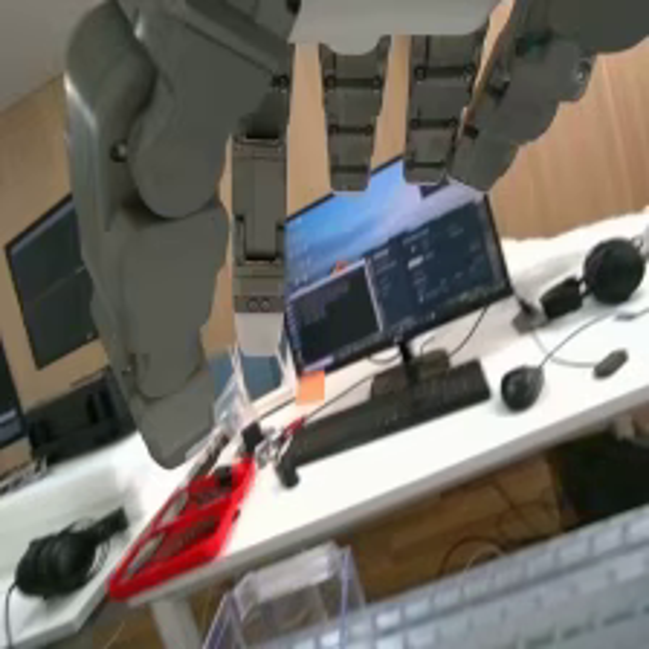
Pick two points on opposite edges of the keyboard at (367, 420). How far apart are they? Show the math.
True span: about 43.2 cm
Edge pixels: (287, 449), (484, 379)
Apparent span = sqrt((484 - 287)^2 + (449 - 379)^2) = 209 px
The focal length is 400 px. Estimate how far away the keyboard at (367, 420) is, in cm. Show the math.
Distance from the camera = focal length * true span / apparent span = 400 * 43.2 / 209 = 82.7 cm
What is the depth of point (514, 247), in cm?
98.6
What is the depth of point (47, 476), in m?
1.053
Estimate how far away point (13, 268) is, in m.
1.282
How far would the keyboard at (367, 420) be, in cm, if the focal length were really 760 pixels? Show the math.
Distance from the camera = focal length * true span / apparent span = 760 * 43.2 / 209 = 157.1 cm
